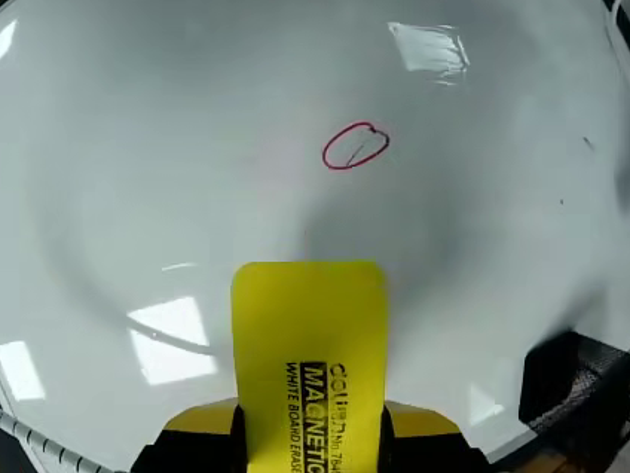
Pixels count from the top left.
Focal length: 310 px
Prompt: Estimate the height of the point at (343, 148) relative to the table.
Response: 0.0in

